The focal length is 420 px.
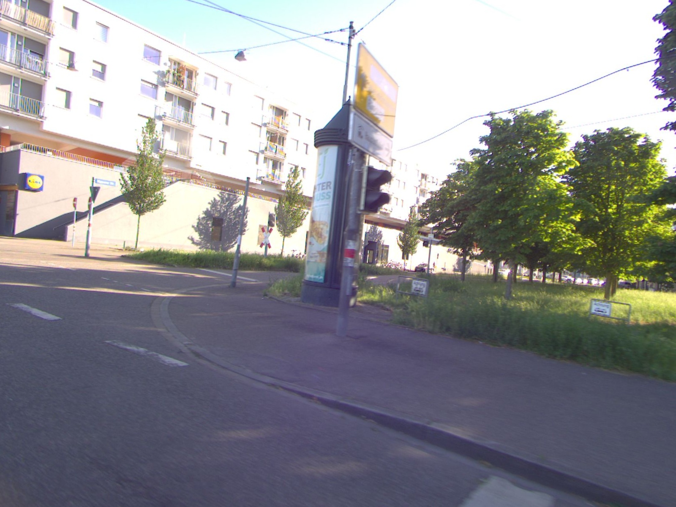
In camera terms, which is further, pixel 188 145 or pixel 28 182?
pixel 188 145

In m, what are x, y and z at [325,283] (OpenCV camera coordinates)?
(-0.29, 0.74, 10.67)

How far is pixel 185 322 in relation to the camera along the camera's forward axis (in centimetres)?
806

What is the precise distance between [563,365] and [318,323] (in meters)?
4.64

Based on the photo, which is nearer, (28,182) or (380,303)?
(380,303)

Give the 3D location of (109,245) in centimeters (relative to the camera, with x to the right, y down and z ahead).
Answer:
(-1655, -52, 3152)

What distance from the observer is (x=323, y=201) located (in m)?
10.8

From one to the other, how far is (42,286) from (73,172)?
80.9 feet

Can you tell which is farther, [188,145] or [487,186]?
[188,145]

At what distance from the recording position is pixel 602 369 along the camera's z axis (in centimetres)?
652

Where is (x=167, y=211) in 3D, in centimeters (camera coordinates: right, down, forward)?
(-1376, -329, 3493)

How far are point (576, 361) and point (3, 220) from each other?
119 feet

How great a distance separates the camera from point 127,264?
18688 millimetres

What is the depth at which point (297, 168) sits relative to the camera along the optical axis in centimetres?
4181

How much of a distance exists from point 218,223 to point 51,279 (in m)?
27.9

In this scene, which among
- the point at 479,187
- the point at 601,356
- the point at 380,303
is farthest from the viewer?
the point at 479,187

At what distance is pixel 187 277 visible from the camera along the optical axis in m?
16.6

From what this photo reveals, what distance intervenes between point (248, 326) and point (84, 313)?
114 inches

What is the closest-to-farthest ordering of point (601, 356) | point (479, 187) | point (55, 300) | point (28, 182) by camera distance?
point (601, 356), point (55, 300), point (479, 187), point (28, 182)

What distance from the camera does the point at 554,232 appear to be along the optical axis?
1631 cm

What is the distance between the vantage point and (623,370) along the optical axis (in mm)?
6380

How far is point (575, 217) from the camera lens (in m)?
15.8

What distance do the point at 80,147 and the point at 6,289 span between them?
95.5ft
